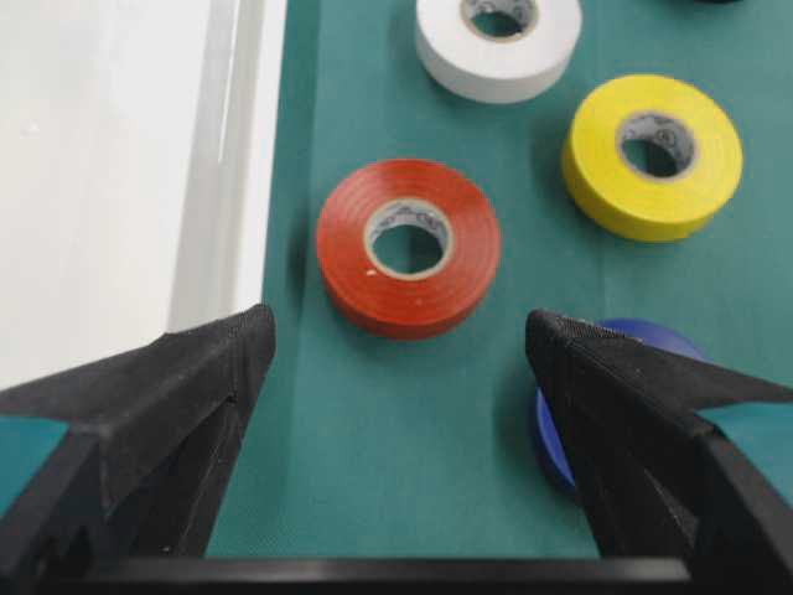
<question>Can you estimate how wide the red-orange roll seen at (387, 195) actually is? Use inches. Round it. Answer in a sentence.</question>
<answer>The red-orange roll seen at (387, 195) has a width of 3 in.</answer>
<question>Please tell me the depth of the white roll seen at (488, 68) as seen from the camera. Use inches. Round it. Answer in a sentence.</question>
<answer>The estimated depth of the white roll seen at (488, 68) from the camera is 14 in.</answer>
<question>How wide should I open the fingers to get around the yellow roll seen at (662, 110)? Use inches. Round it. Answer in a sentence.</question>
<answer>Measured across, the yellow roll seen at (662, 110) comes to 3 in.</answer>
<question>In the actual world, the red-orange roll seen at (387, 195) is how far from the yellow roll seen at (662, 110)? Use inches. Round it. Answer in a sentence.</question>
<answer>Between the red-orange roll seen at (387, 195) and the yellow roll seen at (662, 110), the distance is 5 in.</answer>
